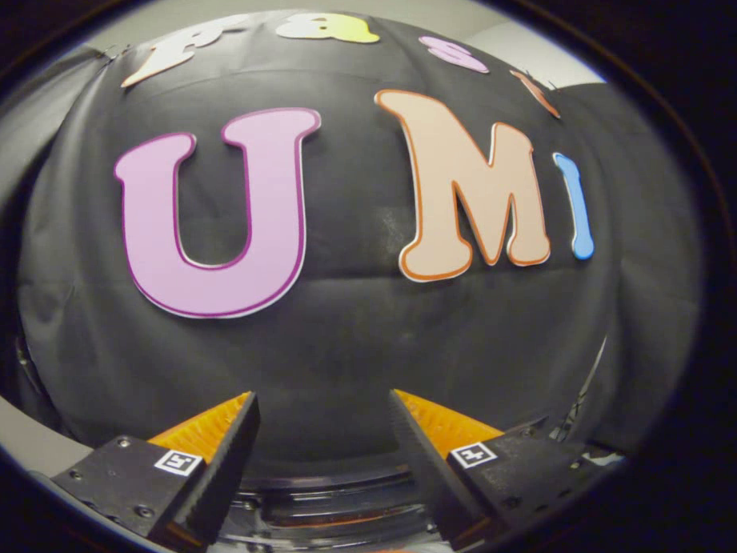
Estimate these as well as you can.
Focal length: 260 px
closer: the surface at (409, 206) or the surface at (482, 346)	surface at (409, 206)
range the surface at (334, 138) to the surface at (409, 206) (cm)	13.6
depth of the surface at (316, 165) (cm)	28.5
